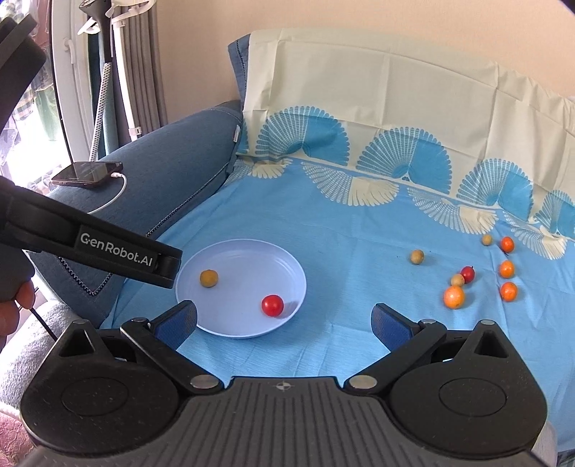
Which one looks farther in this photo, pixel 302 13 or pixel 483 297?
pixel 302 13

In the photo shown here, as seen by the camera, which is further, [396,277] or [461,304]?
[396,277]

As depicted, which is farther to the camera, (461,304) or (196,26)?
(196,26)

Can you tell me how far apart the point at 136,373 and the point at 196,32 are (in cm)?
109.7

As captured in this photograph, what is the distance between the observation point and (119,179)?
0.38 metres

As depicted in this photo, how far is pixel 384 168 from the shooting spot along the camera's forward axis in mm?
661

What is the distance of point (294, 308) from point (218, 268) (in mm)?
145

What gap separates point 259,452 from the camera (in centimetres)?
3.6

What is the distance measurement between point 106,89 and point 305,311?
0.84 meters

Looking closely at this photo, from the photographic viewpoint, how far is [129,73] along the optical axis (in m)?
0.66

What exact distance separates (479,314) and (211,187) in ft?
2.06

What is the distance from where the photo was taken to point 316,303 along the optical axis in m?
0.39

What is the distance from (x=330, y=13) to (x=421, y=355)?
875 mm

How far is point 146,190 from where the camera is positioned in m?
0.43

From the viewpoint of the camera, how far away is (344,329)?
13.81 inches

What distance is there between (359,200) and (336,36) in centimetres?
44.2

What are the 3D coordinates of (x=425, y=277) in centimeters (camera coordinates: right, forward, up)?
(24.7, 42.5, -6.4)

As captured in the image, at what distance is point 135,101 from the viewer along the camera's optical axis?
0.74 m

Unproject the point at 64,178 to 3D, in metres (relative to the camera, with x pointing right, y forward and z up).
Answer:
(-0.393, 0.352, 0.112)

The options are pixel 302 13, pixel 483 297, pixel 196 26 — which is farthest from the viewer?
pixel 196 26

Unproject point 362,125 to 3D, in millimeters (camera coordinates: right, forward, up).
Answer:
(200, 626, 298)

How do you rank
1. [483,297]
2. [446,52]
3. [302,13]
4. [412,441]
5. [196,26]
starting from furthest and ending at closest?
[196,26] > [302,13] > [446,52] > [483,297] > [412,441]

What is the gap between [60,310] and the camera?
0.27 m
